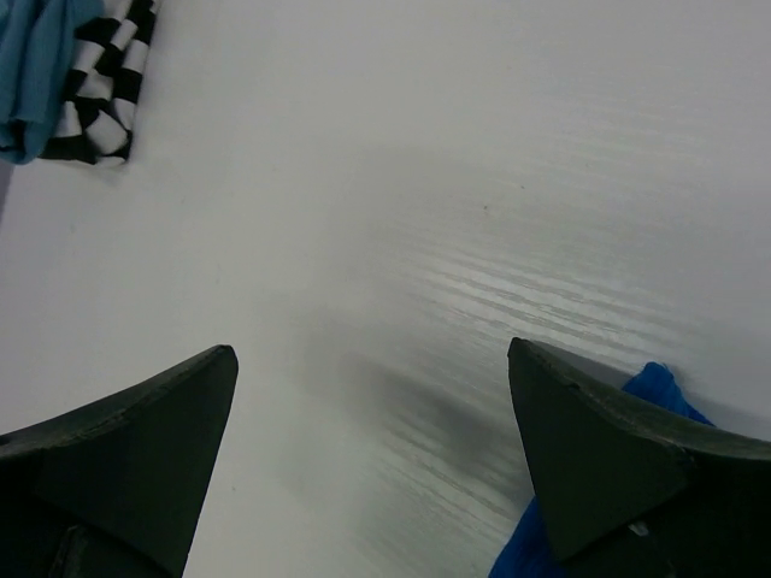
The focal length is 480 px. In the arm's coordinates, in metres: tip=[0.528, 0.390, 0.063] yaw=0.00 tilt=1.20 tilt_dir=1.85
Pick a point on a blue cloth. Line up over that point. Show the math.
Blue cloth: at (525, 556)
Spot straight below the gripper: (414, 359)
Error right in the image ≈ 0.036 m
Error up in the image ≈ -0.060 m
Image right, in the arm's axes = (cos(yaw), sin(yaw)) = (cos(0.00), sin(0.00)) = (1.000, 0.000)
Image up, in the arm's axes = (-sin(yaw), cos(yaw)) = (0.000, 1.000)
Move = error right × image right + error up × image up = 0.036 × (1.000, 0.000) + (-0.060) × (0.000, 1.000) = (0.036, -0.060) m
New position = tip + move = (0.528, 0.390) + (0.036, -0.060) = (0.564, 0.330) m
Distance to move = √(0.036² + (-0.060)²) = 0.070 m
Lined up already (within 0.02 m)? 0.070 ≥ 0.02, so no
